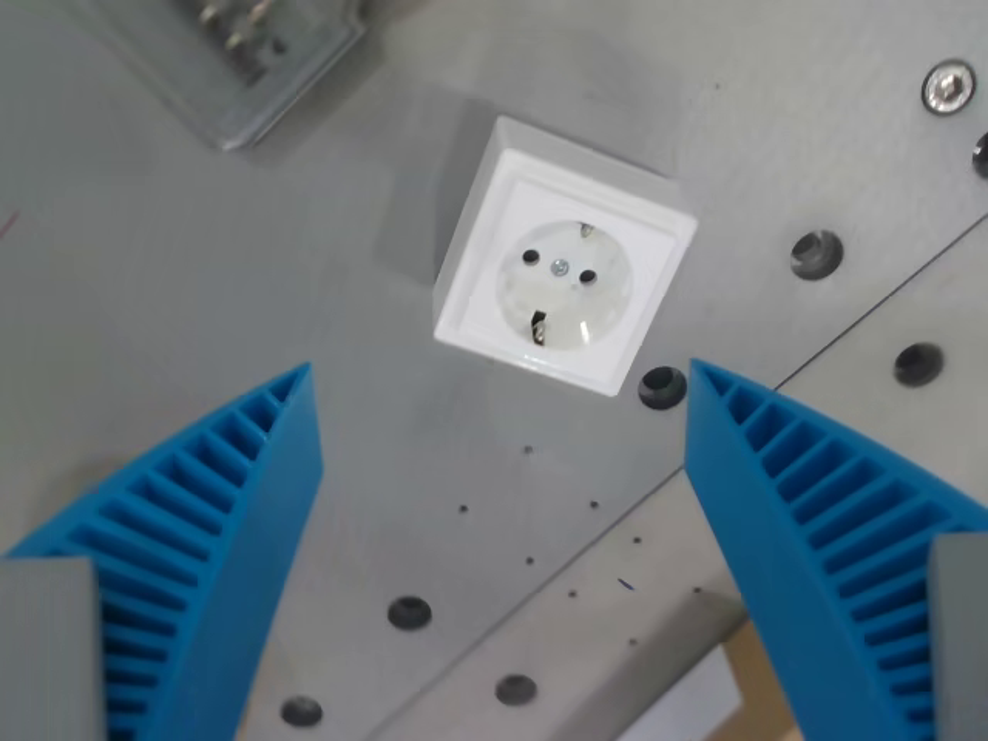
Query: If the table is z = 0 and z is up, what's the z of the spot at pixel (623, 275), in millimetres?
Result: 47 millimeters
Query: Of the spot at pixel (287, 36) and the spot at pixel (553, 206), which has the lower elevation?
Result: The spot at pixel (287, 36)
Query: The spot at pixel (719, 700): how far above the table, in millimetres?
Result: 32 millimeters
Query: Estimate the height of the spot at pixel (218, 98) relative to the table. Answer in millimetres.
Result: 17 millimeters
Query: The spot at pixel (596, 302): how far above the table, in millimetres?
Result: 41 millimeters
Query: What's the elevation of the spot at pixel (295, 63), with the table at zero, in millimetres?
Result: 15 millimeters
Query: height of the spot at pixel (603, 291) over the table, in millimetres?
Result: 40 millimeters
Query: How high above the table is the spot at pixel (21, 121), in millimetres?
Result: 0 millimeters
